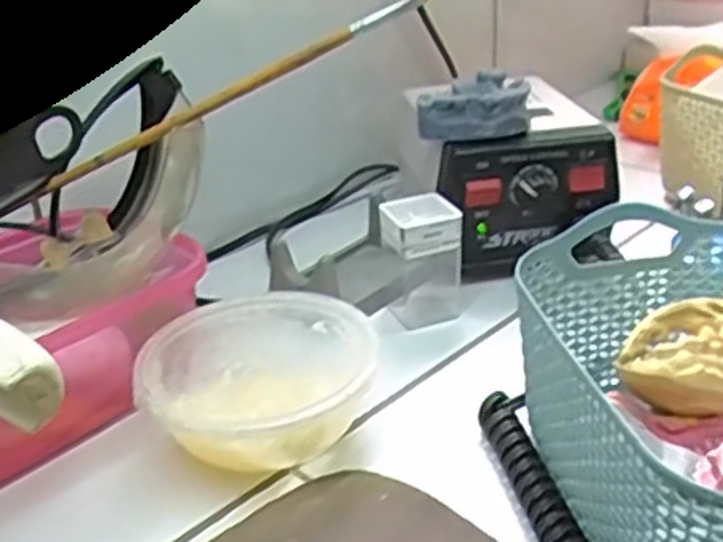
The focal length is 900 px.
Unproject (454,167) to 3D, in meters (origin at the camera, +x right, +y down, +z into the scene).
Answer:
(0.050, -0.056, 0.487)

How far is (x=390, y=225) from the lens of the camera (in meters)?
0.46

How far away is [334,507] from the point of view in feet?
1.18

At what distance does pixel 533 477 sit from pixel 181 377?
14.9 cm

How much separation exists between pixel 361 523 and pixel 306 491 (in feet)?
0.09

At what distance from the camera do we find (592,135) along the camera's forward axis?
1.621 ft

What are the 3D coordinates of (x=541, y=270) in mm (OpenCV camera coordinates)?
(76, 0, 379)

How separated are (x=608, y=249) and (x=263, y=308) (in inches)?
7.50

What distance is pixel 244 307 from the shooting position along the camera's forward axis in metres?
0.43

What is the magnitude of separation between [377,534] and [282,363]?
0.282 feet

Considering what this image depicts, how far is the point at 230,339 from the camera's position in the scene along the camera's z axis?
40.4 centimetres

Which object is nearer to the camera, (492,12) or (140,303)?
(140,303)

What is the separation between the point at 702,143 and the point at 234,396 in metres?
0.34

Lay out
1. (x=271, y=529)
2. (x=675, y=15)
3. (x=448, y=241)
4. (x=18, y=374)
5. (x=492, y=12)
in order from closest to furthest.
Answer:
(x=18, y=374) → (x=271, y=529) → (x=448, y=241) → (x=492, y=12) → (x=675, y=15)

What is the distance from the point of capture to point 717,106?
20.95 inches

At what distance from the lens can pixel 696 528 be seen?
25.2 cm

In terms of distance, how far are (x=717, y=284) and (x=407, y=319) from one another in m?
0.16

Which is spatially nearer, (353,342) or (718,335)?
(718,335)

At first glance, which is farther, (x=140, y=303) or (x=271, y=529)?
(x=140, y=303)

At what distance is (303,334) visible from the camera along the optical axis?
0.41m

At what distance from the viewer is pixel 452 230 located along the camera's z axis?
1.512 feet

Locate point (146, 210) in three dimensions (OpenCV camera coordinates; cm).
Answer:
(-9.8, -2.7, 41.3)

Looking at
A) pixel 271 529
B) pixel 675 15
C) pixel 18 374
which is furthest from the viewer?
pixel 675 15
